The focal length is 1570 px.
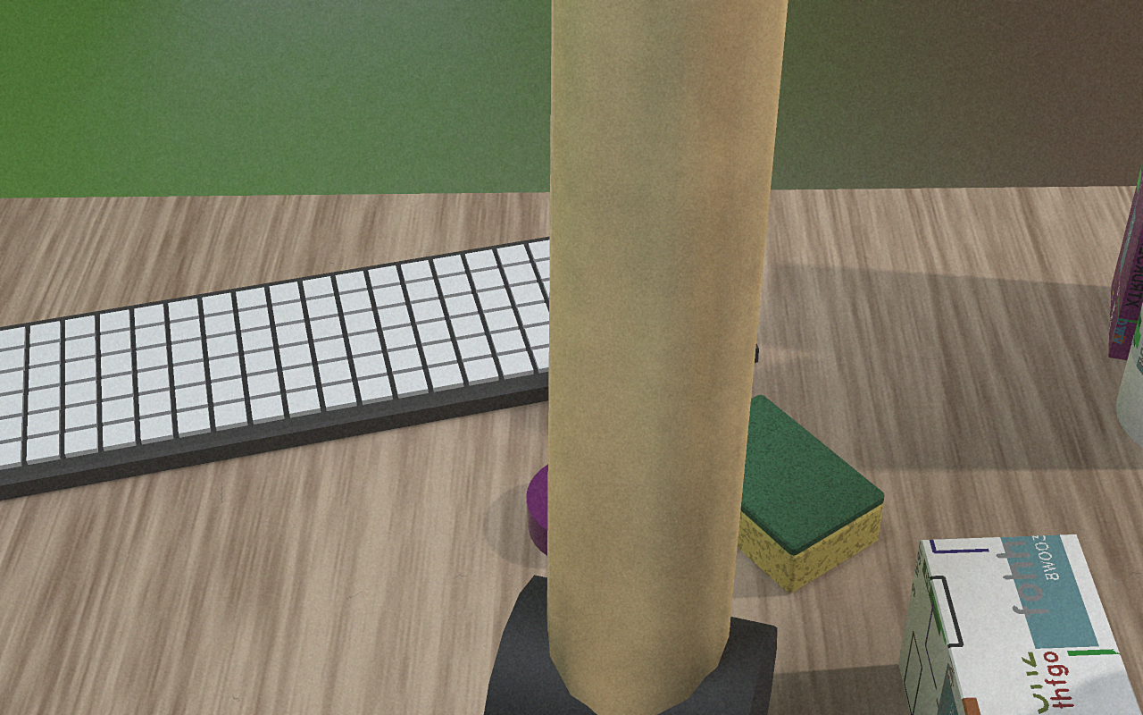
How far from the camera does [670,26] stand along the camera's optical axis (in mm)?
400

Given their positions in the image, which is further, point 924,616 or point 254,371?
point 254,371

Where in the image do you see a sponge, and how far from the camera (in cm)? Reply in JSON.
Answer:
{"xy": [801, 501], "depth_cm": 73.9}

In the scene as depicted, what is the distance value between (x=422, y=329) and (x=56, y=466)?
20.5 cm

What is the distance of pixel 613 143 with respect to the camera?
422 mm

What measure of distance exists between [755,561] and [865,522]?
0.056m

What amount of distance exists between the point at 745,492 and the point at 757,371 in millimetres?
130

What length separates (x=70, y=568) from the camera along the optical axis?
0.763 m

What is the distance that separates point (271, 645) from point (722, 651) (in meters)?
0.262

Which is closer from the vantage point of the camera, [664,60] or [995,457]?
[664,60]

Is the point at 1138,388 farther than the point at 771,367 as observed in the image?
No

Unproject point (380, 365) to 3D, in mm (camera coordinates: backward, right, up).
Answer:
(-845, -102, -5)

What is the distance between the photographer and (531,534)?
766mm

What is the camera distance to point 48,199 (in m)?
1.002

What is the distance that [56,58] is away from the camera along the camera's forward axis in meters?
2.490

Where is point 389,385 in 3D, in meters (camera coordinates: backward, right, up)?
(-0.832, -0.096, -0.015)

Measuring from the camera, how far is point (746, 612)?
73.1 cm

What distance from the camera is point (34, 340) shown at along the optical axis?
0.868 meters
